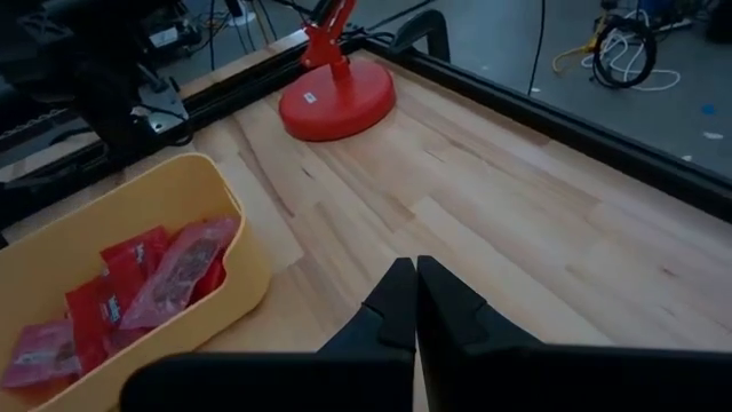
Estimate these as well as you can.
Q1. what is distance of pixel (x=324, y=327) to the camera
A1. approximately 27 centimeters

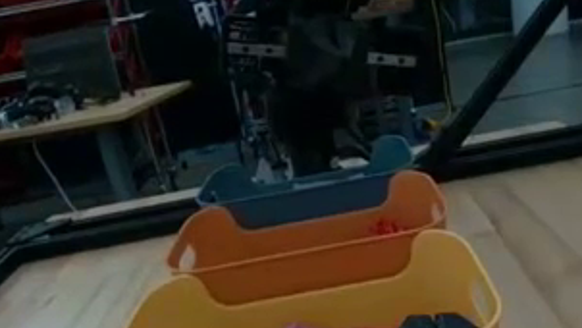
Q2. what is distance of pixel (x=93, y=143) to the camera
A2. approximately 306 centimeters

